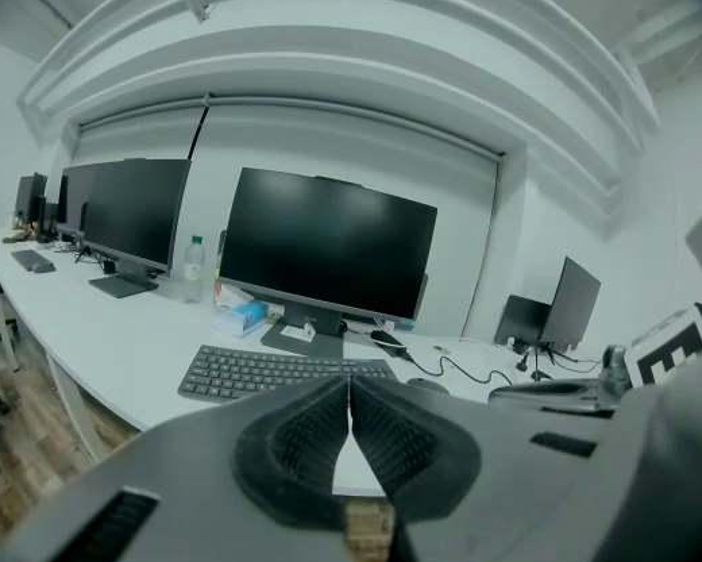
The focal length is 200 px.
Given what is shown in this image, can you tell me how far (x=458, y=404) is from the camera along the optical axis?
0.07 meters

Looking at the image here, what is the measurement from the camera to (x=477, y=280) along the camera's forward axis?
3.413ft

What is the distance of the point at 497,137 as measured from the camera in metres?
0.80

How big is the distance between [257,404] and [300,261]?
0.45 m

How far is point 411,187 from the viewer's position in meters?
0.95

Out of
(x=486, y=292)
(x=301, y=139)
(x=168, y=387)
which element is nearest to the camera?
(x=168, y=387)

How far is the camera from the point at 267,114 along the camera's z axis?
0.85 meters

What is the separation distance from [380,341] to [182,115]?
5.408 ft

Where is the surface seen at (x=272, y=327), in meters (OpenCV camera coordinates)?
(-0.222, 0.132, 0.543)

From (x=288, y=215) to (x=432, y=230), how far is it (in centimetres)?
37.2

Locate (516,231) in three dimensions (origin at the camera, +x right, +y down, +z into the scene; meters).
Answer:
(0.802, -0.234, 0.821)

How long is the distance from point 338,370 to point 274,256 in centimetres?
31.3

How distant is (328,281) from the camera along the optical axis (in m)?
0.50

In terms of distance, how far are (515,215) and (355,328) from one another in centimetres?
95.1

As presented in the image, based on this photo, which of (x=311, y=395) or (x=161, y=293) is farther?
(x=161, y=293)

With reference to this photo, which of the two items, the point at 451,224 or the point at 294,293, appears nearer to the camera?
the point at 294,293

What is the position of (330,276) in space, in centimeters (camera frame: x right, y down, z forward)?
(-5.2, -1.2, 50.1)

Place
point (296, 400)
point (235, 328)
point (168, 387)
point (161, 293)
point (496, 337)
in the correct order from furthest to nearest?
1. point (496, 337)
2. point (161, 293)
3. point (235, 328)
4. point (168, 387)
5. point (296, 400)

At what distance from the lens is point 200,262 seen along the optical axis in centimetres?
54.7

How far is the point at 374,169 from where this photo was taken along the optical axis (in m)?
0.93

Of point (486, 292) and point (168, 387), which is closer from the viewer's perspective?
point (168, 387)

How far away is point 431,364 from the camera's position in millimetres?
566

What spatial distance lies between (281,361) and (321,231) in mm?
312
